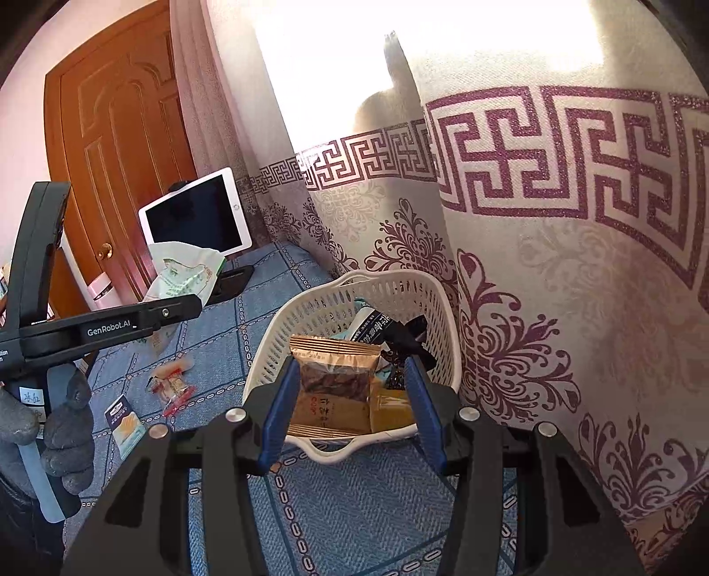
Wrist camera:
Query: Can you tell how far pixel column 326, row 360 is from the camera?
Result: Pixel column 326, row 360 has a depth from the camera of 19.1 centimetres.
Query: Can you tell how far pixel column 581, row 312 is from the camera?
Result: Pixel column 581, row 312 has a depth from the camera of 8.6 centimetres.
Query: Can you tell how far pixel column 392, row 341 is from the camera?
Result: Pixel column 392, row 341 has a depth from the camera of 18.3 centimetres.
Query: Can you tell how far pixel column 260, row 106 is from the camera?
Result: Pixel column 260, row 106 has a depth from the camera of 40.8 centimetres.
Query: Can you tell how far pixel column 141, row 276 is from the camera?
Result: Pixel column 141, row 276 has a depth from the camera of 94.1 centimetres.
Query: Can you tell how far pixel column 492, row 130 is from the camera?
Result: Pixel column 492, row 130 has a depth from the camera of 7.4 centimetres.
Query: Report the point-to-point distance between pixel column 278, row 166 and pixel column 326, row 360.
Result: Going straight from pixel column 278, row 166 to pixel column 326, row 360 covers 45.0 centimetres.
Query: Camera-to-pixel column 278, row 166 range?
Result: Pixel column 278, row 166 is at a depth of 49.6 centimetres.
